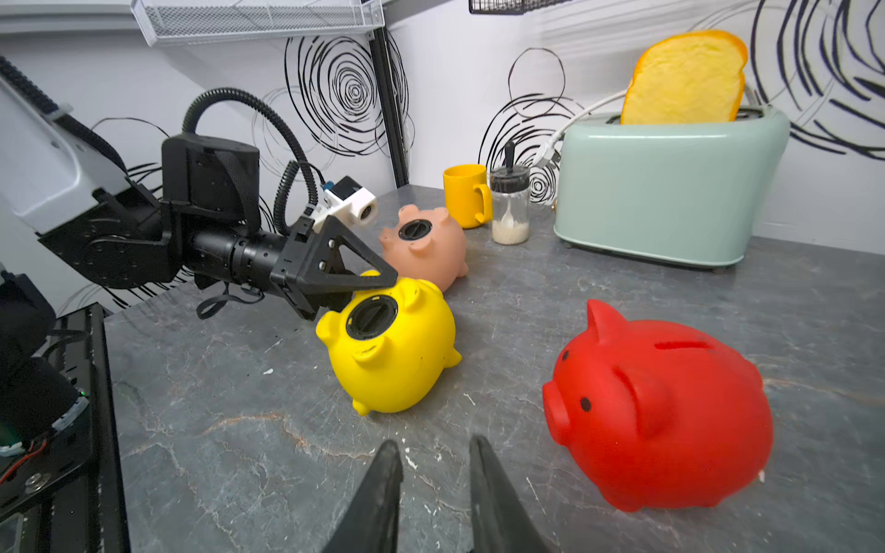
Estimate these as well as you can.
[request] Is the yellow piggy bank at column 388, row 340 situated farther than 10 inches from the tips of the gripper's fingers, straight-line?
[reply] nope
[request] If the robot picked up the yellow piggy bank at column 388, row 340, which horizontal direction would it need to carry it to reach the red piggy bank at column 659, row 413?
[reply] right
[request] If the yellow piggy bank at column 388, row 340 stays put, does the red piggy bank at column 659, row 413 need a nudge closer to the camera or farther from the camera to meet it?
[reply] farther
